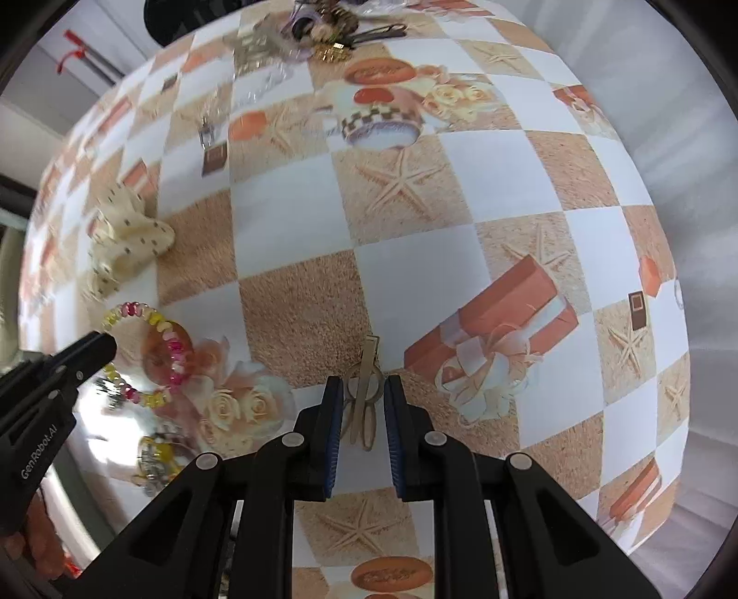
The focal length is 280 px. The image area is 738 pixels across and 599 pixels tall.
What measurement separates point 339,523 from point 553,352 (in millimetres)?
157

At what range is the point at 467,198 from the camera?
142mm

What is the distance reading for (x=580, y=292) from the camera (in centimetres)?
13.2

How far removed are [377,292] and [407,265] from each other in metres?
0.021

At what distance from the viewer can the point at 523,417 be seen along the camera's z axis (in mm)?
130

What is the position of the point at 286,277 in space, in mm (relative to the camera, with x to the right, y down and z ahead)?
(-40, -20, 146)

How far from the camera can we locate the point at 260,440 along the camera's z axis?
141mm

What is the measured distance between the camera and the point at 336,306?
0.143 meters

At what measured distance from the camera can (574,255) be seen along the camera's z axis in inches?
5.28

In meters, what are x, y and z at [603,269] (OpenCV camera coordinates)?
(0.154, -0.029, 0.131)

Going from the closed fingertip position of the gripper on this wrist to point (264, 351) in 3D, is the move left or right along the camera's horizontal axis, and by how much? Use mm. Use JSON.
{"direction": "left", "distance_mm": 53}

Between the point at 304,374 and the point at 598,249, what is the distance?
196 millimetres

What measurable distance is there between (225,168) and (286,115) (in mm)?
56

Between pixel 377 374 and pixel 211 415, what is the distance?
0.336 feet

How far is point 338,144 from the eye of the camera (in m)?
0.150

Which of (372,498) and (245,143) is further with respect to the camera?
(245,143)

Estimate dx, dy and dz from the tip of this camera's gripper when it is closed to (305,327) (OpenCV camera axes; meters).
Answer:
(-0.030, -0.030, 0.014)

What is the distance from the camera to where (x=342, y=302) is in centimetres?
14.3

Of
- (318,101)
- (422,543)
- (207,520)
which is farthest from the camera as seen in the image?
(318,101)

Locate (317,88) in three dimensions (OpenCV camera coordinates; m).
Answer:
(-0.032, -0.164, 0.156)

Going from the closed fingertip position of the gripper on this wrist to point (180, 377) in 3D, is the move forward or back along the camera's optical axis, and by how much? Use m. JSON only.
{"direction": "forward", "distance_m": 0.019}

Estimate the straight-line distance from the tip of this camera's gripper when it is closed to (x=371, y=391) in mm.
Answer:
9

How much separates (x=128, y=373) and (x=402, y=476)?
0.201 metres

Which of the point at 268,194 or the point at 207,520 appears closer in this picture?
the point at 207,520

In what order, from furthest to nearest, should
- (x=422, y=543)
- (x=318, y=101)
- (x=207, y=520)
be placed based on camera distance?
1. (x=318, y=101)
2. (x=422, y=543)
3. (x=207, y=520)

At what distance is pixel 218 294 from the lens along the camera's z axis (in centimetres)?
14.9
